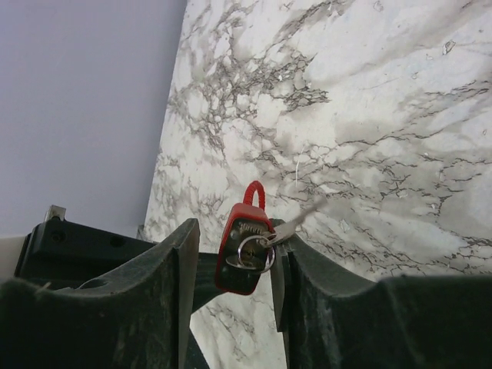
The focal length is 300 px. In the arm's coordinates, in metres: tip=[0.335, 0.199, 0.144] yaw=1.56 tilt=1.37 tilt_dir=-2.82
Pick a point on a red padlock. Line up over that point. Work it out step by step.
Red padlock: at (244, 247)
Where the gripper would land: (388, 239)
Error right in the image ≈ 0.011 m, ignoring height (the point only appears left of the landing spot because of the viewpoint)
Error up in the image ≈ -0.014 m
Image right, in the arm's axes = (cos(yaw), sin(yaw)) = (cos(1.56), sin(1.56)) = (0.011, 1.000)
Image up, in the arm's axes = (-sin(yaw), cos(yaw)) = (-1.000, 0.011)
Move = error right * image right + error up * image up = 0.011 * (0.011, 1.000) + (-0.014) * (-1.000, 0.011) = (0.014, 0.011) m
Goal = tip + move = (0.335, 0.199) + (0.014, 0.011) = (0.349, 0.210) m
Distance to move = sqrt(0.014^2 + 0.011^2) = 0.018 m
Already lined up (within 0.02 m)? 0.018 < 0.02, so yes
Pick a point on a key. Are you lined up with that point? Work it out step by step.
Key: at (286, 230)
Where the gripper would land: (388, 239)
Error right in the image ≈ 0.034 m, ignoring height (the point only appears left of the landing spot because of the viewpoint)
Error up in the image ≈ -0.009 m, ignoring height (the point only appears above the landing spot because of the viewpoint)
Image right, in the arm's axes = (cos(yaw), sin(yaw)) = (cos(1.56), sin(1.56)) = (0.011, 1.000)
Image up, in the arm's axes = (-sin(yaw), cos(yaw)) = (-1.000, 0.011)
Move = error right * image right + error up * image up = 0.034 * (0.011, 1.000) + (-0.009) * (-1.000, 0.011) = (0.009, 0.034) m
Goal = tip + move = (0.335, 0.199) + (0.009, 0.034) = (0.344, 0.233) m
Distance to move = sqrt(0.009^2 + 0.034^2) = 0.035 m
Lined up (within 0.02 m)? 0.035 >= 0.02, so no
